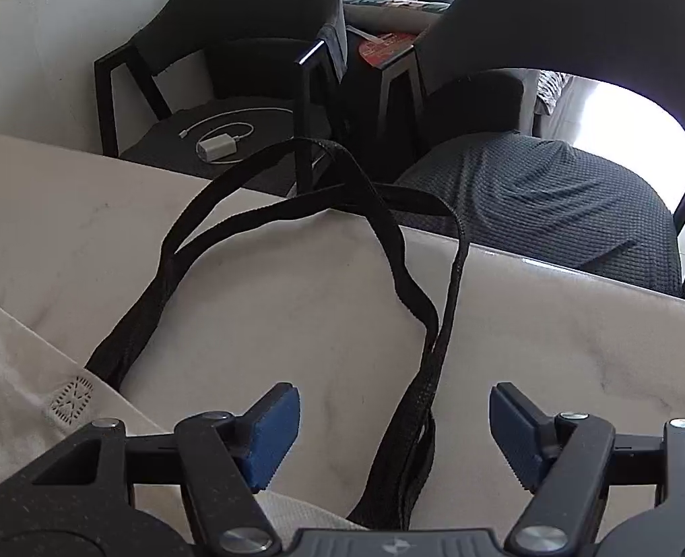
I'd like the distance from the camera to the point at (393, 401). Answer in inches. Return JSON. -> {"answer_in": 7.8}
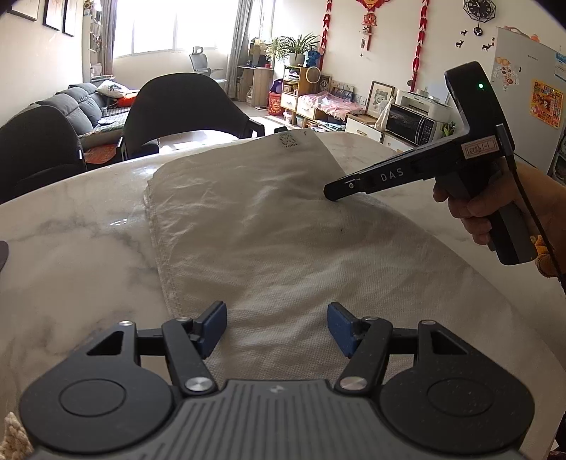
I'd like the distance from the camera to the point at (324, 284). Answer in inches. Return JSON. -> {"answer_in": 7.4}
